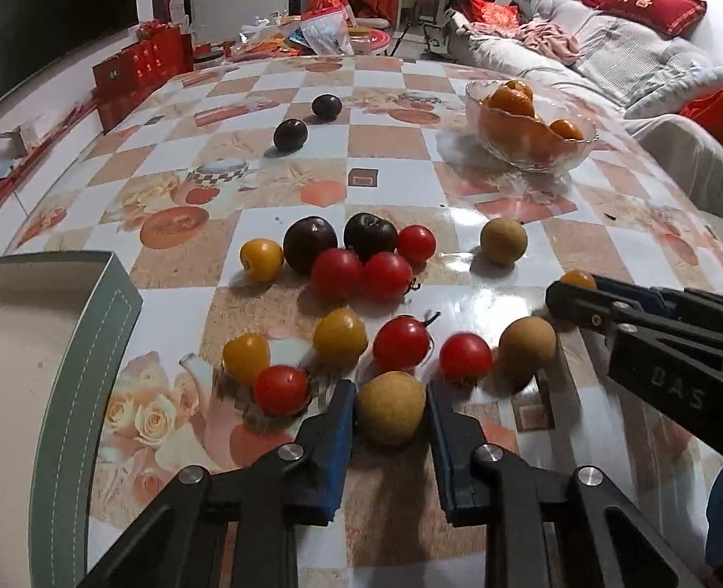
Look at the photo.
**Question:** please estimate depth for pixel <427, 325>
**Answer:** I'd say 15.0 centimetres.

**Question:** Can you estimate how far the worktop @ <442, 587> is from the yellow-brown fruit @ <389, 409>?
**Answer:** Approximately 7.3 centimetres.

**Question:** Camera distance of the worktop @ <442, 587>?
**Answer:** Roughly 8.1 centimetres.

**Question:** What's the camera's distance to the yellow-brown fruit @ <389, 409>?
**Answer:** Depth: 10.3 centimetres.

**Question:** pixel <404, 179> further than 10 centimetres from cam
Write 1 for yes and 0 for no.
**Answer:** 1

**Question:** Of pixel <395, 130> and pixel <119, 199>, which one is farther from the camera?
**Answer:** Looks like pixel <395, 130>.

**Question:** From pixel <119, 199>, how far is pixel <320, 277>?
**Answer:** I'd say 20.7 centimetres.

